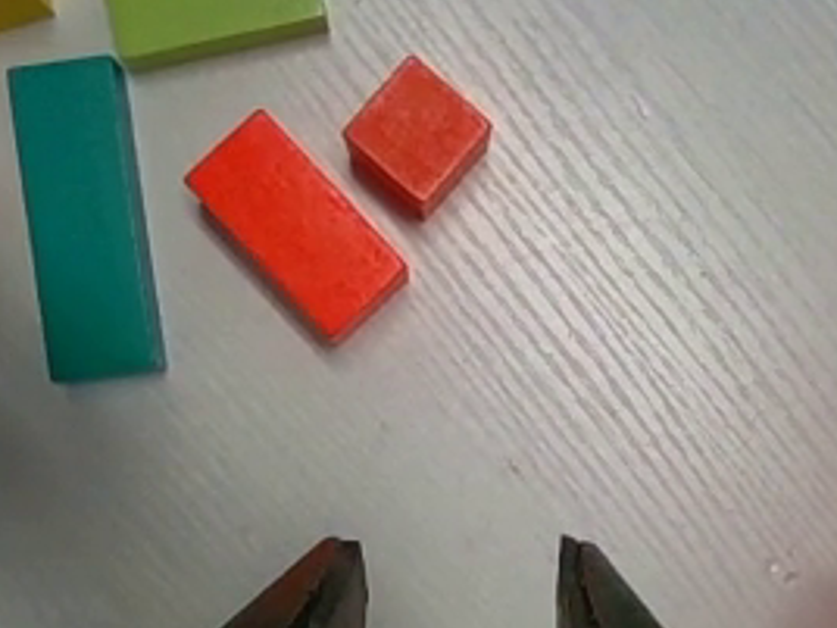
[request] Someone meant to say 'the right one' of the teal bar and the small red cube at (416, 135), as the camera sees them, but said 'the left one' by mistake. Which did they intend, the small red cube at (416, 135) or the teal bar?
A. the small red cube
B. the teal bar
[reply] A.
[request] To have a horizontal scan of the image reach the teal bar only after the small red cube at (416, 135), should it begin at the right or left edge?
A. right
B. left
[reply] A.
